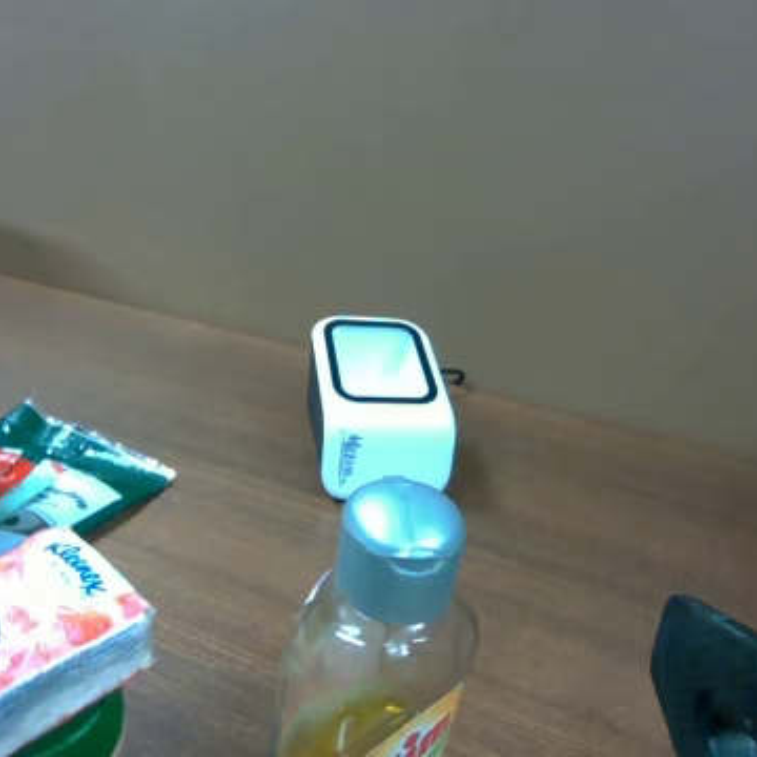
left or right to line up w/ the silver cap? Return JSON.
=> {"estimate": "right"}
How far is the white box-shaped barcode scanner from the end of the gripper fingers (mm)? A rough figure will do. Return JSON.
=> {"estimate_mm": 354}
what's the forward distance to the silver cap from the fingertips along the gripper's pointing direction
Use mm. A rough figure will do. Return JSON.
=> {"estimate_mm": 61}
